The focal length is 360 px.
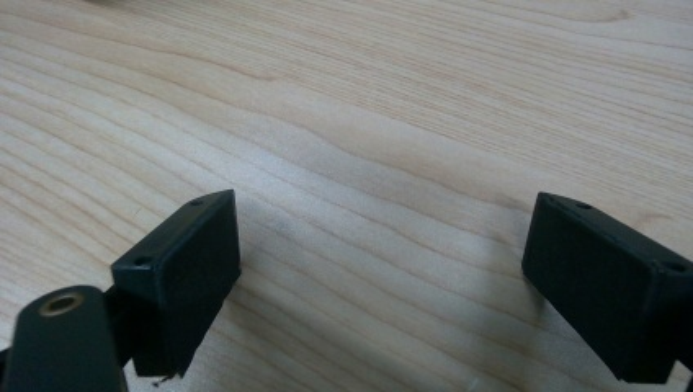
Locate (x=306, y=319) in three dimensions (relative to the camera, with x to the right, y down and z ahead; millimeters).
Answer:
(-10, 33, 94)

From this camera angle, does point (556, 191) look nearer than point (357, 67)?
Yes

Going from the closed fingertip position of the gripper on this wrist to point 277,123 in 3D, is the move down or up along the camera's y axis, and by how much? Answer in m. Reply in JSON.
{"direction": "up", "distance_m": 0.032}

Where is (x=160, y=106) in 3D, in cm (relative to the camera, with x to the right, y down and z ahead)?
(-6.7, -3.2, 12.8)

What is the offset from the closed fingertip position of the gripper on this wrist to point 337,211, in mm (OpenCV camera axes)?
(-11, -2, -3)

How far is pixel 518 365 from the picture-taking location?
0.090m

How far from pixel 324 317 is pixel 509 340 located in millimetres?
49

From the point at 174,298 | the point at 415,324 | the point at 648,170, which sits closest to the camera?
the point at 174,298

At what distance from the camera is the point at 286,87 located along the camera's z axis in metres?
0.132

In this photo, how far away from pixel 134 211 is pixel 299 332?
0.063 m

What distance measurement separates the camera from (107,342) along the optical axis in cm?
4.9

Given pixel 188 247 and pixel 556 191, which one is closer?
pixel 188 247

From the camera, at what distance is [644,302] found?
0.198 feet

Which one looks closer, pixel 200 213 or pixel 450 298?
pixel 200 213

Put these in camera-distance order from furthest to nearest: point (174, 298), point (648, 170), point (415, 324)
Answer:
point (648, 170) > point (415, 324) > point (174, 298)

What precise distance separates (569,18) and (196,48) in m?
0.156

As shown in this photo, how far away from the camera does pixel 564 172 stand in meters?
0.115

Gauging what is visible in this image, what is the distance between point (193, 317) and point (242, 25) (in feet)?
0.407

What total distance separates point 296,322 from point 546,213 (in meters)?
0.067

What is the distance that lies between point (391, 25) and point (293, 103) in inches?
2.24

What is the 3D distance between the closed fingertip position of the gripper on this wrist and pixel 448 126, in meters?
0.042

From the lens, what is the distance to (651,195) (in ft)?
0.365

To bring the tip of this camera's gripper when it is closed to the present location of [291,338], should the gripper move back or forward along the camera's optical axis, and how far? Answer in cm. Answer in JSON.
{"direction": "back", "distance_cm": 2.0}

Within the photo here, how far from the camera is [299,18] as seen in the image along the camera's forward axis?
5.89 inches

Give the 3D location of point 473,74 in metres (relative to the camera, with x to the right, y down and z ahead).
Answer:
(0.048, -0.046, 0.135)

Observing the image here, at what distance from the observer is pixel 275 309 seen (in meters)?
0.095

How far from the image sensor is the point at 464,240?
0.344ft
